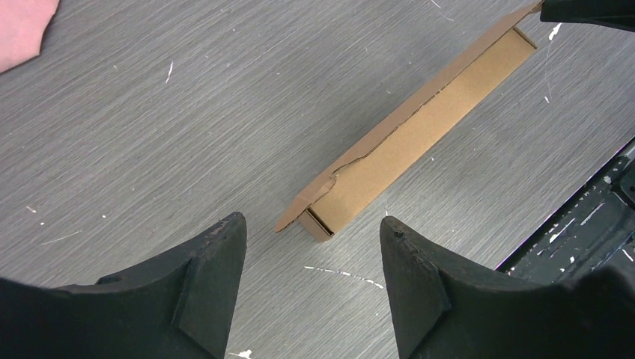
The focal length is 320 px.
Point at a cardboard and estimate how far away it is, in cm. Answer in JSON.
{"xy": [371, 164], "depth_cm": 19.8}
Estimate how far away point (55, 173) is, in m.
0.31
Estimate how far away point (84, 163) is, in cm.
31.7
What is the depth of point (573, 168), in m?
0.36
